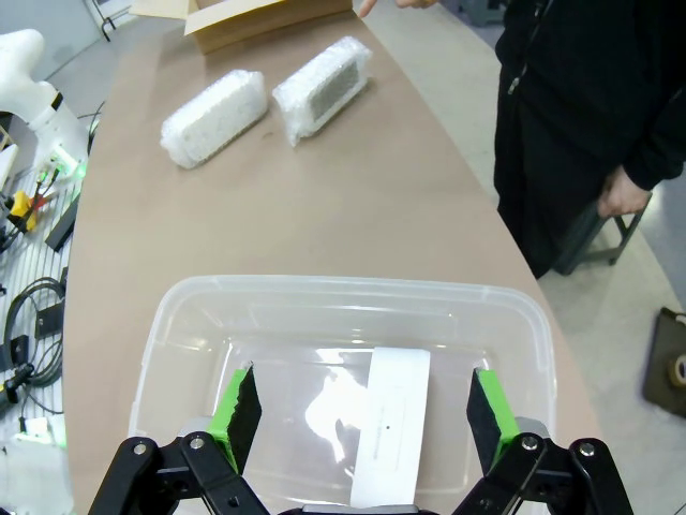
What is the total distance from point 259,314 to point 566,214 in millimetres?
652

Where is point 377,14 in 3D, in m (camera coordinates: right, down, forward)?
(0.244, -1.787, 2.364)

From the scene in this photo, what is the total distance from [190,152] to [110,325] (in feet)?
0.858

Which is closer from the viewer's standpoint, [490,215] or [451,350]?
[451,350]

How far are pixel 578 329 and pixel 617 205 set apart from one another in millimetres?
805

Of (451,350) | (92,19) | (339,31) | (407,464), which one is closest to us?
(407,464)

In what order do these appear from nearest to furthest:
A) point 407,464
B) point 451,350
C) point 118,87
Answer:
point 407,464, point 451,350, point 118,87

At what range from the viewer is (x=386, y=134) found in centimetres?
51.9

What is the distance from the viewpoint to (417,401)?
0.934 feet

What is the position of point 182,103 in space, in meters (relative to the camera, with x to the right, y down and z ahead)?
(-0.298, -0.301, 0.638)

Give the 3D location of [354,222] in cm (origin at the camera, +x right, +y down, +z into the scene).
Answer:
(1.3, -5.1, 45.6)

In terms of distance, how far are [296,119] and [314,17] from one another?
40.4 cm

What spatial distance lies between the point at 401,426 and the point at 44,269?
837mm

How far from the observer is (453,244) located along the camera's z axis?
0.424 meters

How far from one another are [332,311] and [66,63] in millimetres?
4819

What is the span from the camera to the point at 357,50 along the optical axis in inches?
19.88

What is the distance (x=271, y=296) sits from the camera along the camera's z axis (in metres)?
0.332

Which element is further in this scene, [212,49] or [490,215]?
[212,49]

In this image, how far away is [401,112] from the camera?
0.538 metres

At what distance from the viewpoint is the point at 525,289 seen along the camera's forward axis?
1.271 ft

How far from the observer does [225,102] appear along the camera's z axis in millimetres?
501

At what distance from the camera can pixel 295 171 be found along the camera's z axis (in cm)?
50.8

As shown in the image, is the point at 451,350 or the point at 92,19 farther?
the point at 92,19
